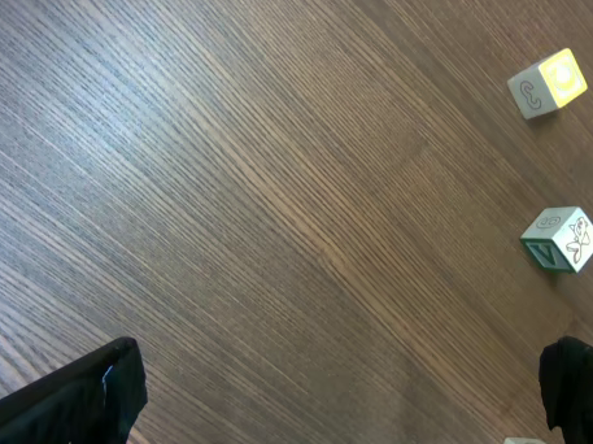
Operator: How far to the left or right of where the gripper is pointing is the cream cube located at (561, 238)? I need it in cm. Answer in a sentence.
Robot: The lateral move that lines the hand up with the cream cube located at (561, 238) is 13.0 cm to the right.
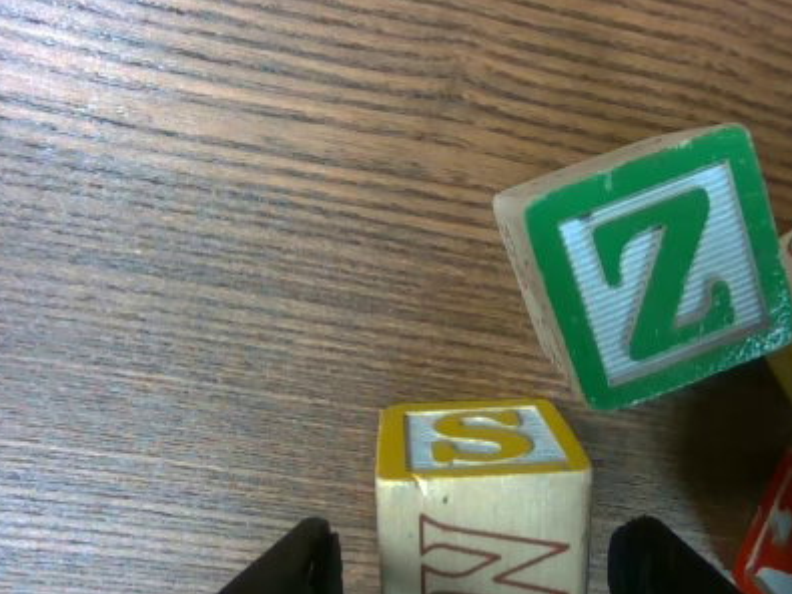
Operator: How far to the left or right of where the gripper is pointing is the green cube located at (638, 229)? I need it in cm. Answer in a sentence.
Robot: The lateral move that lines the hand up with the green cube located at (638, 229) is 2.0 cm to the right.
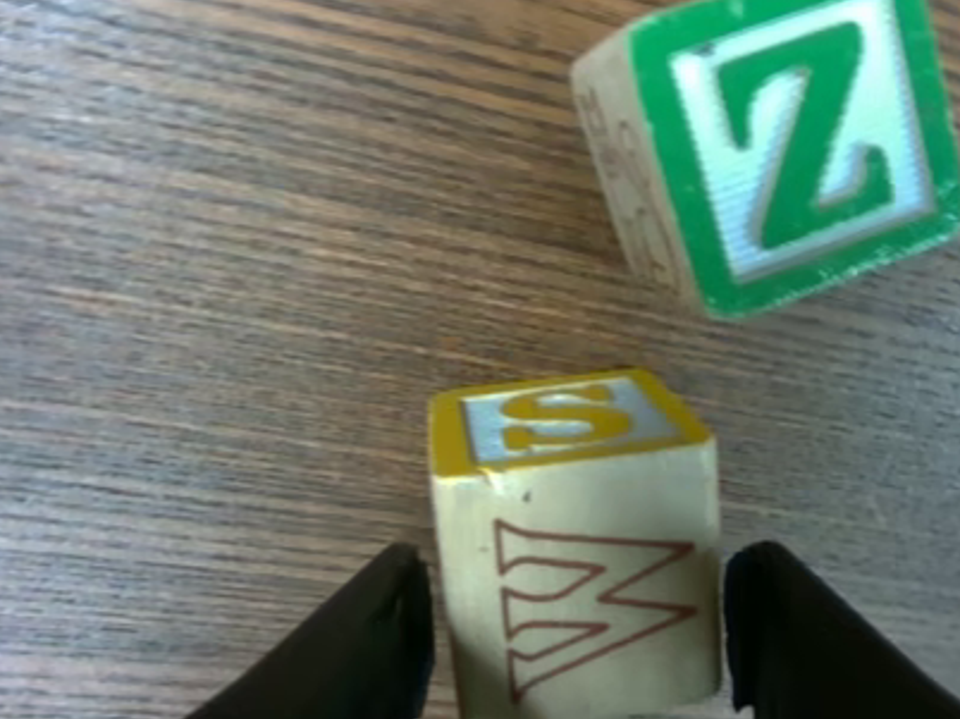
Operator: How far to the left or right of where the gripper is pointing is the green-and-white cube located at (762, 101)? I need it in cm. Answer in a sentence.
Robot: The lateral move that lines the hand up with the green-and-white cube located at (762, 101) is 1.7 cm to the right.
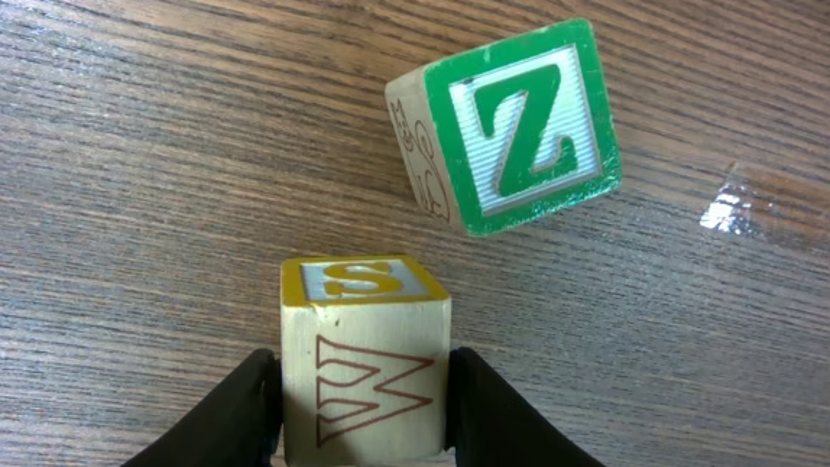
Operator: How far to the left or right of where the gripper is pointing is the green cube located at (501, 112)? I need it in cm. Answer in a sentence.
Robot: The lateral move that lines the hand up with the green cube located at (501, 112) is 2.3 cm to the right.
